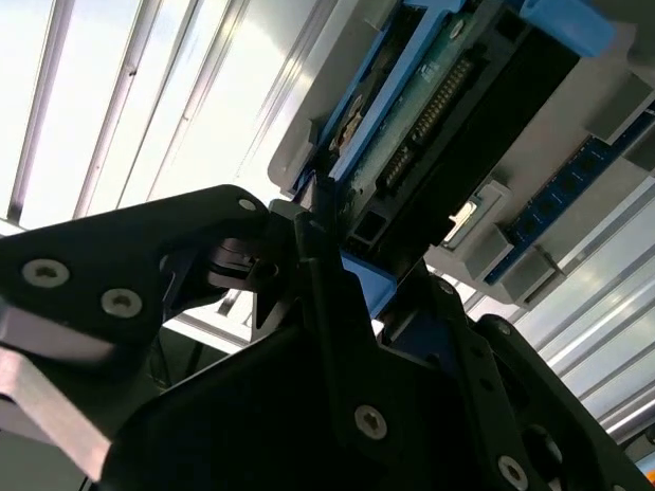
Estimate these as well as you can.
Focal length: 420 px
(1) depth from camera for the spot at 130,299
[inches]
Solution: 2.8 inches
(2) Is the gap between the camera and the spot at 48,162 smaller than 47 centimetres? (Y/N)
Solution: Y
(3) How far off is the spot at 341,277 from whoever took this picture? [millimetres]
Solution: 98 millimetres
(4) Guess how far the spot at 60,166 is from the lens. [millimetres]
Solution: 270 millimetres
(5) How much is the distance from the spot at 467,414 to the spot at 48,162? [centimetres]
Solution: 29.3 centimetres
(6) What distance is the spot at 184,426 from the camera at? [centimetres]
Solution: 6.1 centimetres
